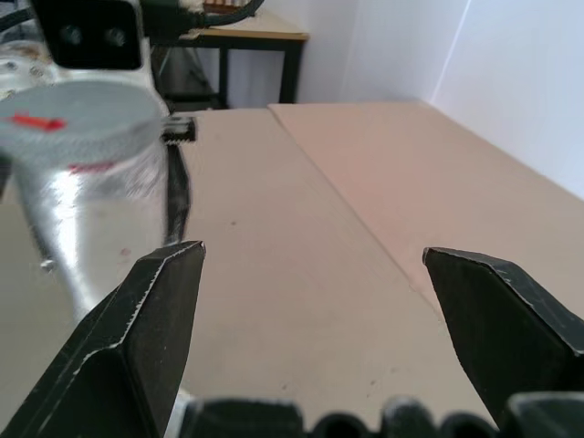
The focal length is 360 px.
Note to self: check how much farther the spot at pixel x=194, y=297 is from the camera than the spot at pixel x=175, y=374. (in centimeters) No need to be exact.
2
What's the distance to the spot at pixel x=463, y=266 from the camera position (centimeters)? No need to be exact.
8
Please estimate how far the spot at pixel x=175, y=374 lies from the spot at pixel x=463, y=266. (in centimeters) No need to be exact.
7
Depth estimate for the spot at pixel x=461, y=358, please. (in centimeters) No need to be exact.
8
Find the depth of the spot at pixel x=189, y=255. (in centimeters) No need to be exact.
9
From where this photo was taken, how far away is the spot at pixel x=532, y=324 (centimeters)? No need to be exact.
6
